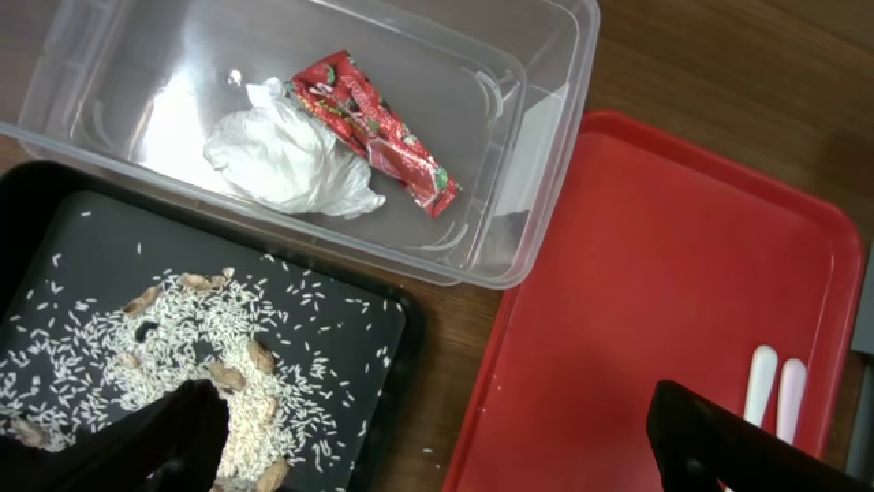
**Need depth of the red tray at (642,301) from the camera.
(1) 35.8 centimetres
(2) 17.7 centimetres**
(1)

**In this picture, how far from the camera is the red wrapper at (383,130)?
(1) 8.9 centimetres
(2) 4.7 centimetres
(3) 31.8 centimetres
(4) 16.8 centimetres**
(3)

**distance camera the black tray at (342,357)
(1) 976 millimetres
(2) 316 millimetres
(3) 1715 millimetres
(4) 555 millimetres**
(2)

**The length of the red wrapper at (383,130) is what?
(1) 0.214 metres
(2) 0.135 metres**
(2)

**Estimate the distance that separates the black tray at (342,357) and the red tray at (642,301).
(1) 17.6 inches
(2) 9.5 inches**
(2)

